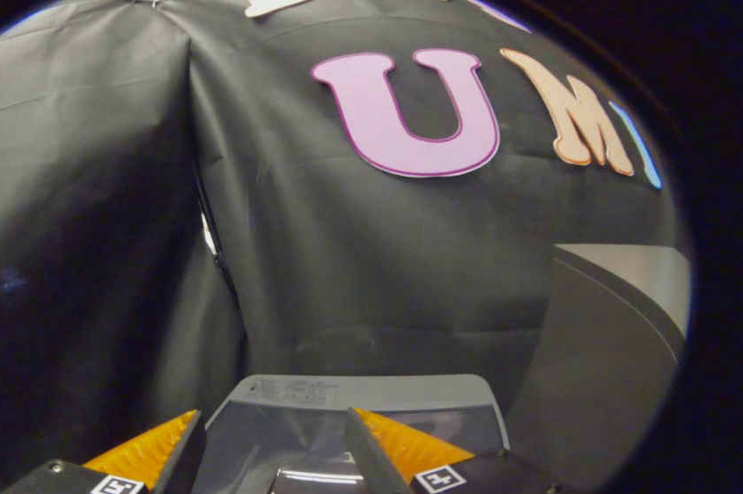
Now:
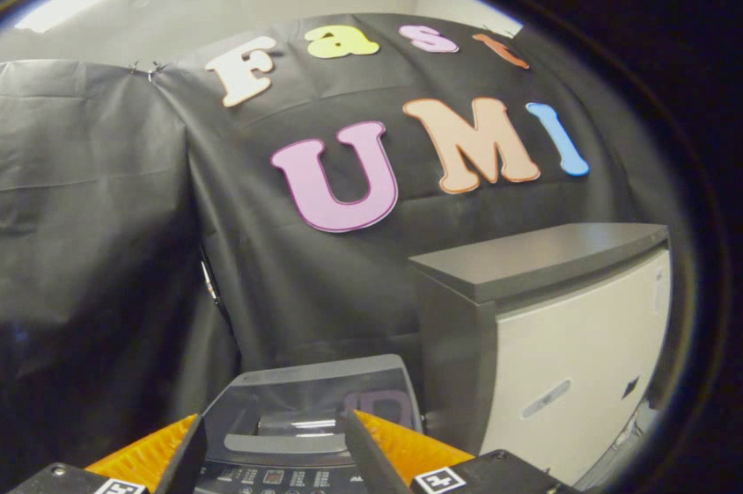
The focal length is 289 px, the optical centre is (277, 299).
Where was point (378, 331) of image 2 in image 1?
[444, 324]
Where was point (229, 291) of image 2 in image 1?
[235, 245]
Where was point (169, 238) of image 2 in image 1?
[145, 169]
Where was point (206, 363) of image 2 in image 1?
[197, 350]
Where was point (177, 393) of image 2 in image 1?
[155, 394]
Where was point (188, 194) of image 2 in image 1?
[183, 109]
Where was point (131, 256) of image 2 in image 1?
[76, 197]
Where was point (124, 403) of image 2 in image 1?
[74, 426]
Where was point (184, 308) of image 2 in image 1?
[164, 274]
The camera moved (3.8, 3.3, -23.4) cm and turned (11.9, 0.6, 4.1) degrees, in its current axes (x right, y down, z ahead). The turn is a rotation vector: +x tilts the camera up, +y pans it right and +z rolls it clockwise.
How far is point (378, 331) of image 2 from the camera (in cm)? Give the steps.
In image 1: (444, 324)
Lens distortion: too large to triangulate
Depth ≈ 67.5 cm
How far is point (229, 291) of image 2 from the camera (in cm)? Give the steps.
In image 1: (235, 245)
Lens distortion: too large to triangulate
Depth ≈ 74.8 cm
